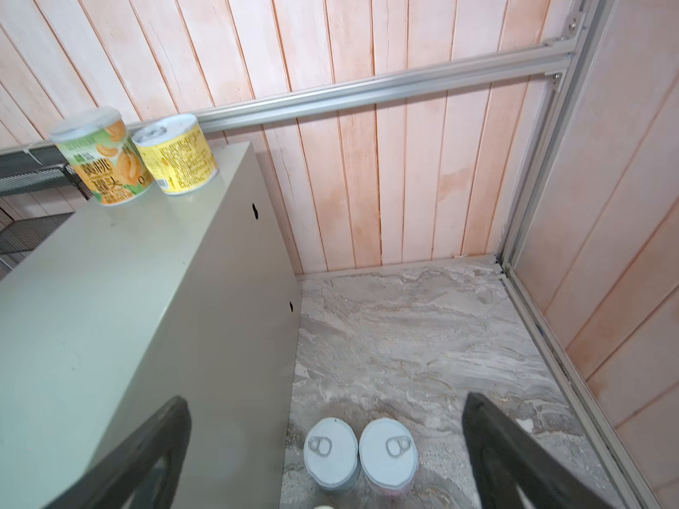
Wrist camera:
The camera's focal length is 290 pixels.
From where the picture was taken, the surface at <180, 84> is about 46.6 centimeters away.
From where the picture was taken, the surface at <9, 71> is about 43.7 centimeters away.
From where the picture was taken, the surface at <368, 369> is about 52.5 centimeters away.
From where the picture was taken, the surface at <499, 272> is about 66.1 centimeters away.
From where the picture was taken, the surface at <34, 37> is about 41.2 centimeters away.
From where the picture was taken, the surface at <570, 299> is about 53.2 centimeters away.
